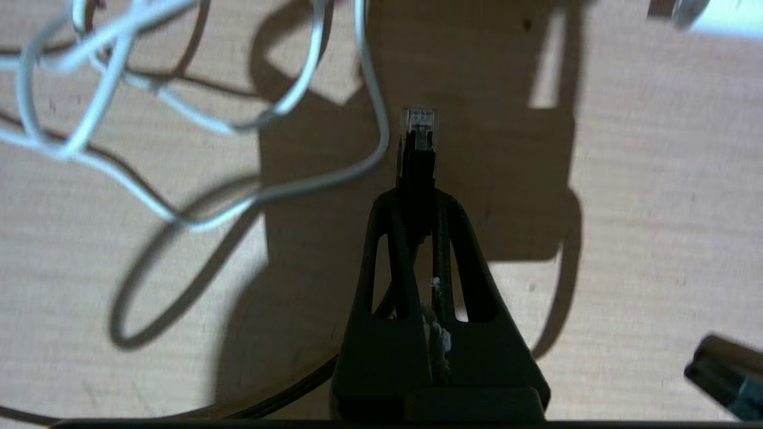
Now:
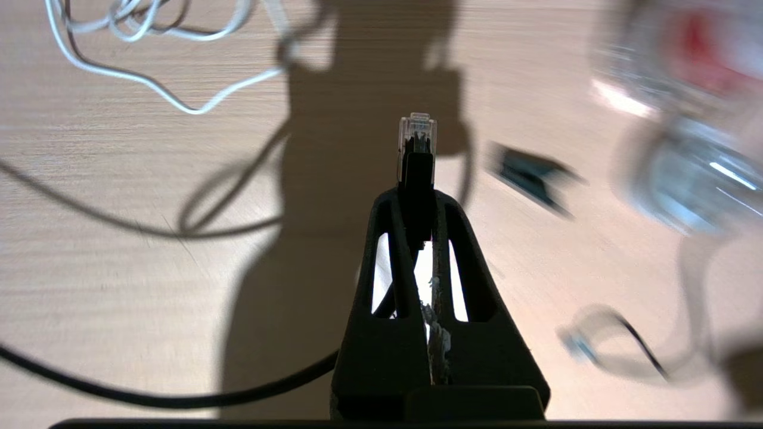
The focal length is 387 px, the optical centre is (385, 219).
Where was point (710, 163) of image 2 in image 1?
out of view
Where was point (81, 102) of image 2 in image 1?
out of view
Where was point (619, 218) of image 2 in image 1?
out of view
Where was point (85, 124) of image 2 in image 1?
out of view
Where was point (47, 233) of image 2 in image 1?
out of view
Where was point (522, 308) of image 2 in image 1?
out of view
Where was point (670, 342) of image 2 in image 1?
out of view
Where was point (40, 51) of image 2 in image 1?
out of view
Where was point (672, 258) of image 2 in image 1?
out of view
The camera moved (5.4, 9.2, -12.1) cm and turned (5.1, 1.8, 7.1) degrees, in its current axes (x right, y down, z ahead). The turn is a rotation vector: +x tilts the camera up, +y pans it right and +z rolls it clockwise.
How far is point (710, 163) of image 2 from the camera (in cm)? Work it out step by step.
Match in image 1: out of view, so can't triangulate
Depth ≈ 25.3 cm
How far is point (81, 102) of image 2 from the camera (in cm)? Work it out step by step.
Match in image 1: out of view, so can't triangulate
Depth ≈ 24.9 cm
